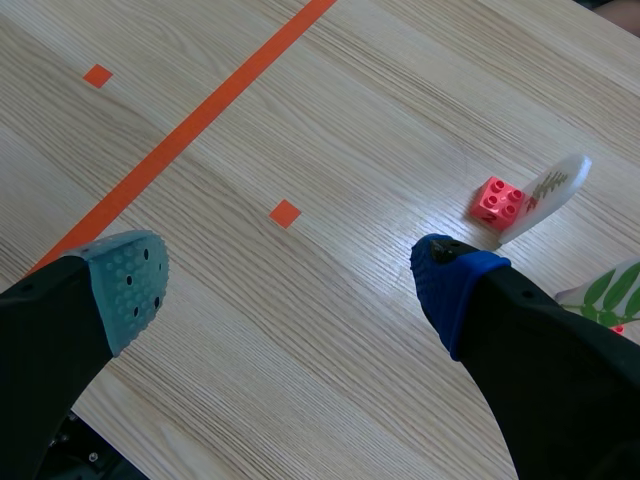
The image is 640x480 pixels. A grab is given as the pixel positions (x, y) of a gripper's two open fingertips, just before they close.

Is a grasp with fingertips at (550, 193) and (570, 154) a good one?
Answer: No

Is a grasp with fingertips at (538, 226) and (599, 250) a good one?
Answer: No

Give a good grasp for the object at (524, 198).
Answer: [[528, 177], [582, 196]]

